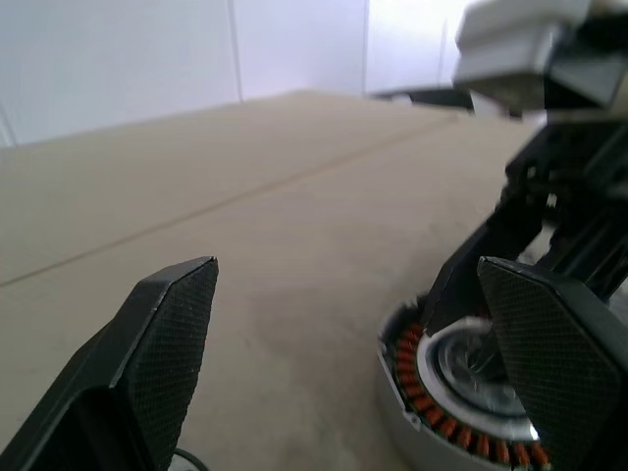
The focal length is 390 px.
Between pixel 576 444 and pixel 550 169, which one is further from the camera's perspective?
pixel 550 169

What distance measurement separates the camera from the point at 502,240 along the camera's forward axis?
163mm

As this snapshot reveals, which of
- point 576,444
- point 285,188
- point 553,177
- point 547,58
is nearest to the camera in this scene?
point 576,444

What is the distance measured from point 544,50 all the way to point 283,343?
0.155 meters

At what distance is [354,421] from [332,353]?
0.036 metres

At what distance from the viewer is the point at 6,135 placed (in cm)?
48.1

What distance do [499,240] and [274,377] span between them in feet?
0.373

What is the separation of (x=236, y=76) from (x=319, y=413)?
68.3 cm

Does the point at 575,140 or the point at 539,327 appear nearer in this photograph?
the point at 539,327

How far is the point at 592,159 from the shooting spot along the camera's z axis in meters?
0.129

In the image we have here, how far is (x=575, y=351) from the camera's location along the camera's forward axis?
0.065m

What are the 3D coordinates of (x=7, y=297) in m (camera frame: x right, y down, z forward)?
(-0.179, 0.035, 0.222)

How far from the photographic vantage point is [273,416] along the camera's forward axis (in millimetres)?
154

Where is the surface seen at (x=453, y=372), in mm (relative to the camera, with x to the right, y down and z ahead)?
(51, 50, 142)

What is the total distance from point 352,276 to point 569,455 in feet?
0.571

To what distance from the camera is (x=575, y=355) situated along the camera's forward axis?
6.6cm

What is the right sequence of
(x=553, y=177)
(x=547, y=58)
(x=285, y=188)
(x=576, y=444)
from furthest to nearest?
(x=285, y=188) → (x=553, y=177) → (x=547, y=58) → (x=576, y=444)

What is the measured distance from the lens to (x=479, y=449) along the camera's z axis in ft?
0.391

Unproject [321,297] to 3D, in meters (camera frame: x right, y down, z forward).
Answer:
(0.004, 0.035, 0.221)

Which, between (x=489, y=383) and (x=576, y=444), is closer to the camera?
(x=576, y=444)

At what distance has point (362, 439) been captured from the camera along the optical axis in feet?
0.479

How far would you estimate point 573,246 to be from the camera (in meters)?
0.134

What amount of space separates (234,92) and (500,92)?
672 mm
